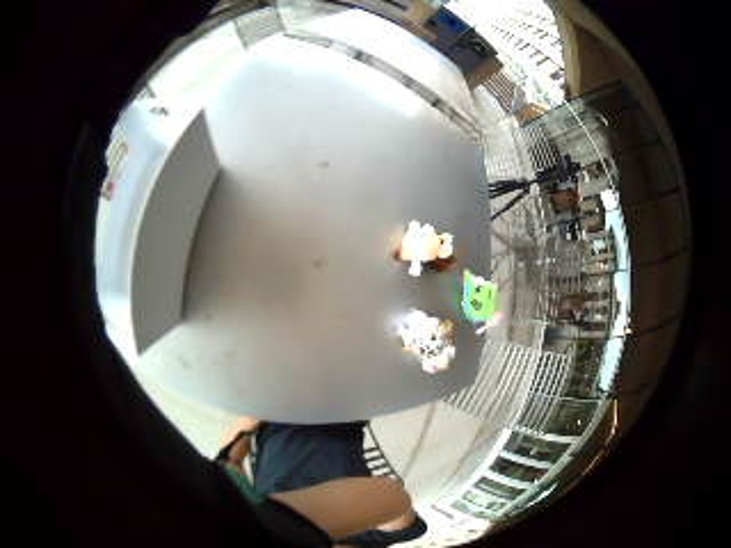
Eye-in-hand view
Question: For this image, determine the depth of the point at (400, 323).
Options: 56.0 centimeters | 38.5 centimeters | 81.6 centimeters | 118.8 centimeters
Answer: 38.5 centimeters

